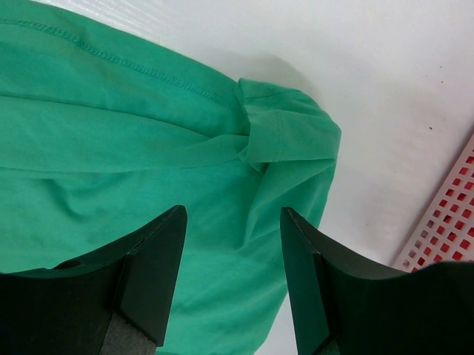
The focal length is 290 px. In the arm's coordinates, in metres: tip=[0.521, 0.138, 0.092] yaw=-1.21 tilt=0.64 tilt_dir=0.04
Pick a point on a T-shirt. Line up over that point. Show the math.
T-shirt: pixel (122, 129)
Where the gripper would land: (214, 176)
Error right in the image ≈ -0.060 m
Error up in the image ≈ 0.037 m
Image right, in the arm's axes = (cos(yaw), sin(yaw)) = (cos(-1.21), sin(-1.21)) = (0.353, -0.936)
Image up, in the arm's axes = (-sin(yaw), cos(yaw)) = (0.936, 0.353)
Move = error right × image right + error up × image up = -0.060 × (0.353, -0.936) + 0.037 × (0.936, 0.353) = (0.013, 0.069) m
Goal = tip + move = (0.521, 0.138) + (0.013, 0.069) = (0.534, 0.207) m
Length of the move = √(0.013² + 0.069²) = 0.070 m
Lined up before moving (within 0.02 m)? 0.070 ≥ 0.02, so no
